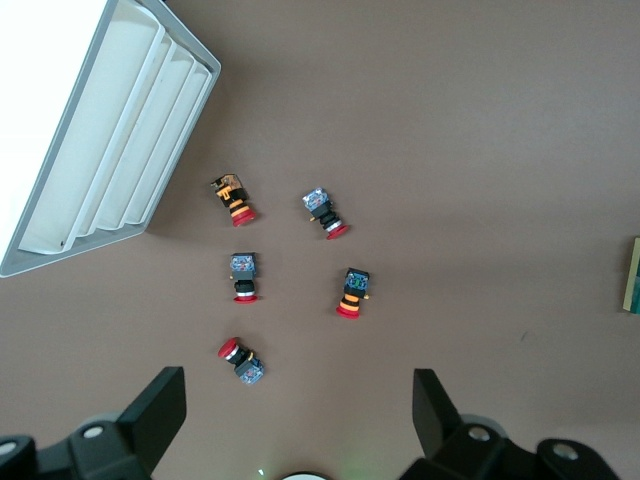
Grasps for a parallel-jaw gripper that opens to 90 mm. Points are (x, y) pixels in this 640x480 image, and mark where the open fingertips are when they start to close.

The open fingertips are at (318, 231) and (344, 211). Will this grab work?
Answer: Yes

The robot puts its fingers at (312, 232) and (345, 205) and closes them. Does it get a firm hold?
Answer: Yes

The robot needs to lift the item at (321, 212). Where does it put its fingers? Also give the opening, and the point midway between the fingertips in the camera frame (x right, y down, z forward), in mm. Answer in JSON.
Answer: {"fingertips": [[310, 222], [339, 205]], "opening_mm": 53, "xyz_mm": [3, -48, 611]}

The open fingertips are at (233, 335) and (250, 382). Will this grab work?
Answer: Yes

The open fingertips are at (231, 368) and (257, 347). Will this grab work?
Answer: Yes

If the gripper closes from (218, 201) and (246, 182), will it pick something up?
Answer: Yes

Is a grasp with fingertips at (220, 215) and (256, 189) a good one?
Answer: Yes

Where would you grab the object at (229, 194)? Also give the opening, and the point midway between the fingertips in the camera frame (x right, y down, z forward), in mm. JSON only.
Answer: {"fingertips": [[221, 206], [250, 191]], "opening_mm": 51, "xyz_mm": [-136, -71, 606]}

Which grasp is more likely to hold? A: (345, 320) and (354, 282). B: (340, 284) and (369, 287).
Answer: B

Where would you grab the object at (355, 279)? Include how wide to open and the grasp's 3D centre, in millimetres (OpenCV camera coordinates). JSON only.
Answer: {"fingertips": [[336, 287], [370, 296]], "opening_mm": 58, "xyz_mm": [50, 77, 633]}

